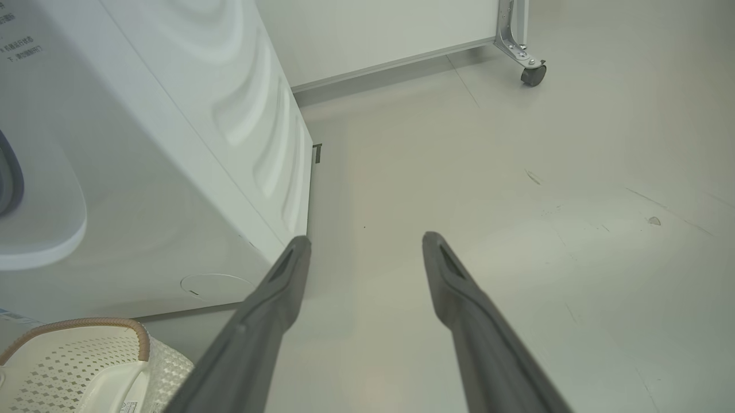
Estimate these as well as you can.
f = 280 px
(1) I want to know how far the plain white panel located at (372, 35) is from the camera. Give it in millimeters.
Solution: 761mm
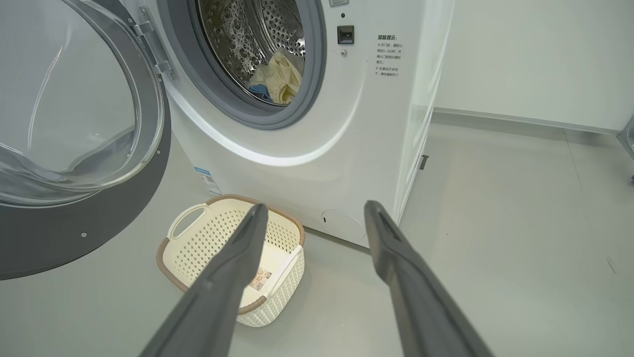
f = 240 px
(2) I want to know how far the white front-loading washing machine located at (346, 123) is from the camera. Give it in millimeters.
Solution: 377mm
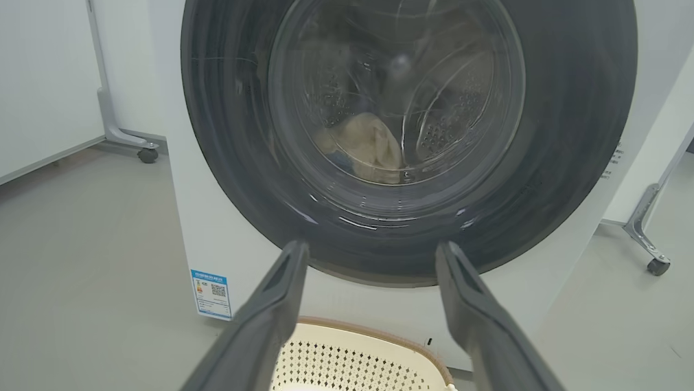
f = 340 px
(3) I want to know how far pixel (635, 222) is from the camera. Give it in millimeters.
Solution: 1046mm
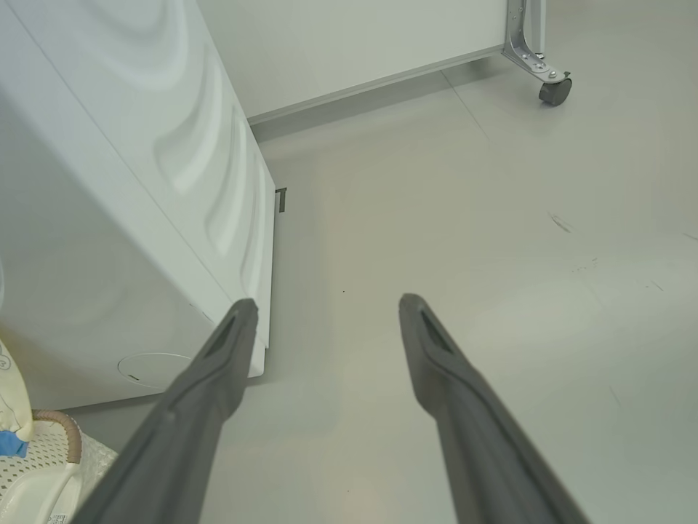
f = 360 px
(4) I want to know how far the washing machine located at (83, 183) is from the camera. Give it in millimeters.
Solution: 230mm
